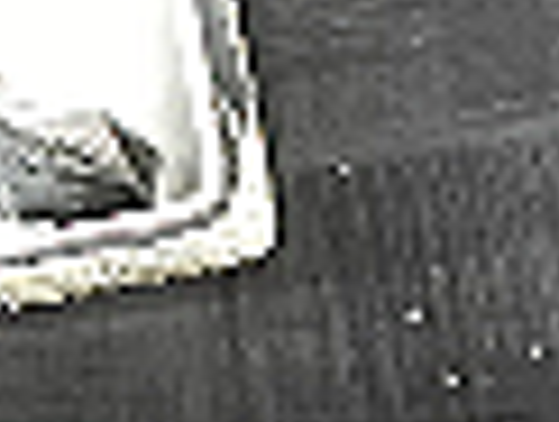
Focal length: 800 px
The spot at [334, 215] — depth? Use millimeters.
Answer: It's about 642 millimeters away.
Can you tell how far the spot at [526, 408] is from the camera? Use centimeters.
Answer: About 59.9 centimeters.
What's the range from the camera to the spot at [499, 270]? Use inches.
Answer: The spot at [499, 270] sits about 24.4 inches away.
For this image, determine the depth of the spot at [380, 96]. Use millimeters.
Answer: Around 657 millimeters.
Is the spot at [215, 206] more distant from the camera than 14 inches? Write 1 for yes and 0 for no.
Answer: 1
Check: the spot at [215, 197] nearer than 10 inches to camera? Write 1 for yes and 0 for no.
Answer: 0
